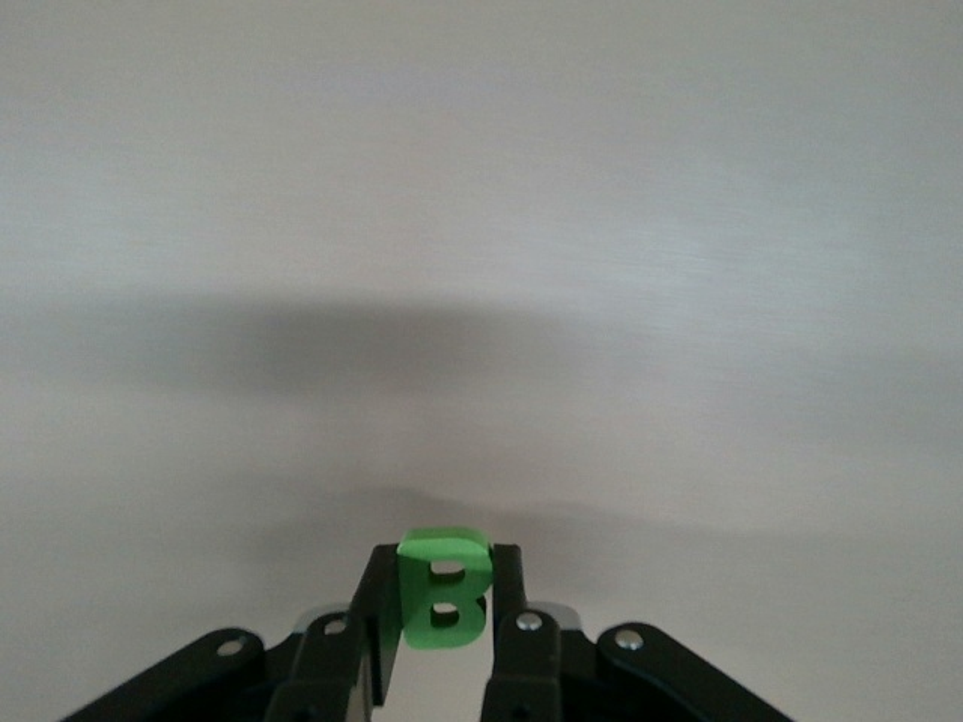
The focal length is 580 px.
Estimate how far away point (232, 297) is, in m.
0.197
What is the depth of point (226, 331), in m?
0.198
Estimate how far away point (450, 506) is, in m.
0.201
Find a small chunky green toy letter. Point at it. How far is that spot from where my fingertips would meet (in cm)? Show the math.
Where the fingertips would meet: pixel (446, 575), depth ≈ 16.4 cm
Small chunky green toy letter: pixel (443, 563), depth ≈ 15.1 cm
Forward = object depth - fingertip depth = 15.1 - 16.4 = -1.3 cm
Right of the fingertips ≈ 0.0 cm
Down from the fingertips ≈ -0.8 cm
Total distance = sqrt(forward^2 + right^2 + down^2) = sqrt((-1.3)^2 + 0.0^2 + (-0.8)^2) = 1.5 cm
